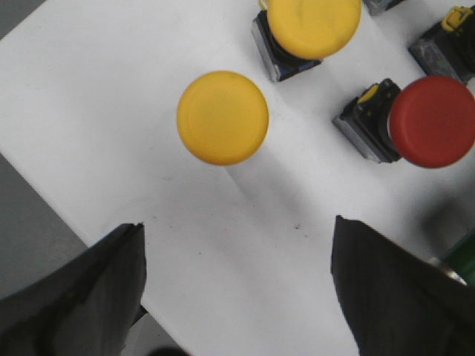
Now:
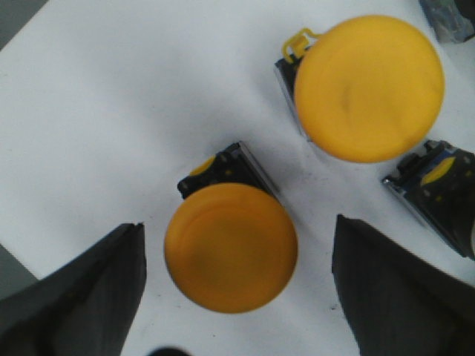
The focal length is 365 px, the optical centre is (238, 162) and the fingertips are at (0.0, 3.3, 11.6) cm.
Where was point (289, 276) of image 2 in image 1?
[263, 137]
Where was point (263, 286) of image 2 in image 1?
[245, 140]
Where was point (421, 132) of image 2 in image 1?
[347, 35]
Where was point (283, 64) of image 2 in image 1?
[259, 15]
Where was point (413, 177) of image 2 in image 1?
[353, 106]
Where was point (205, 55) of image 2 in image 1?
[199, 18]
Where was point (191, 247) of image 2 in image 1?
[197, 113]
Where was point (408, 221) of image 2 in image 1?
[352, 153]
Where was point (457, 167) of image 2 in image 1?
[381, 89]
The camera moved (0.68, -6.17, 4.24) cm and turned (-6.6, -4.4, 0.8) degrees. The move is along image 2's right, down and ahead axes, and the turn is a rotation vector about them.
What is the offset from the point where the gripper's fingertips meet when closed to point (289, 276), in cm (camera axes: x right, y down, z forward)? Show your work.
Same point in image 1: (263, 137)
Lens distortion: small
Without the rotation = (263, 137) rotated by (6.6, 4.4, -0.8) degrees = (291, 93)
Shift in y = 93 - 276 = -183 px
Pixels from centre = 93 - 162 = -69 px
Depth = (focal length * move down - pixels from centre * move ahead) / shift = (365 * (-6.17) - (-69) * 4.24) / (-183) = (-2252.05 - (-292.56)) / (-183) = -1959.49 / (-183) = 10.7 cm
Right of the camera = (x - centre x) * depth / focal length = (289 - 238) * 10.7 / 365 = 1.5 cm
Down from the camera = (y - centre y) * depth / focal length = (276 - 162) * 10.7 / 365 = 3.3 cm
From the fingertips = (right, down, depth) - fingertips = (1.5, 3.3, 10.7) - (0.0, 3.3, 11.6) = (1.5, 0.0, -0.9) cm
Would closing now pinch that exact spot? yes
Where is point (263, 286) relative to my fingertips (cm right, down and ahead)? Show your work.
Same point in image 1: (245, 140)
Lens distortion: small
Without the rotation = (245, 140) rotated by (6.6, 4.4, -0.8) degrees = (273, 97)
Shift in y = 97 - 286 = -189 px
Pixels from centre = 97 - 162 = -65 px
Depth = (focal length * move down - pixels from centre * move ahead) / shift = (365 * (-6.17) - (-65) * 4.24) / (-189) = (-2252.05 - (-275.6)) / (-189) = -1976.45 / (-189) = 10.5 cm
Right of the camera = (x - centre x) * depth / focal length = (263 - 238) * 10.5 / 365 = 0.7 cm
Down from the camera = (y - centre y) * depth / focal length = (286 - 162) * 10.5 / 365 = 3.6 cm
From the fingertips = (right, down, depth) - fingertips = (0.7, 3.6, 10.5) - (0.0, 3.3, 11.6) = (0.7, 0.3, -1.1) cm
Would closing now pinch that exact spot? yes
